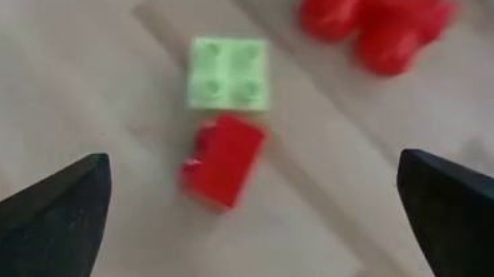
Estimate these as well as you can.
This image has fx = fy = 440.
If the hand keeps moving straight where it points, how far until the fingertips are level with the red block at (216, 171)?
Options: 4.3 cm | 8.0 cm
4.3 cm
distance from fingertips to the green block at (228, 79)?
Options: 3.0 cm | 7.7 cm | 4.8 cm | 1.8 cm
7.7 cm
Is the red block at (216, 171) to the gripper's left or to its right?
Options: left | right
left
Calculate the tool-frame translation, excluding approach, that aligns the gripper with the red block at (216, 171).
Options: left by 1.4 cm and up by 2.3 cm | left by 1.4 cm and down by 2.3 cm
left by 1.4 cm and down by 2.3 cm
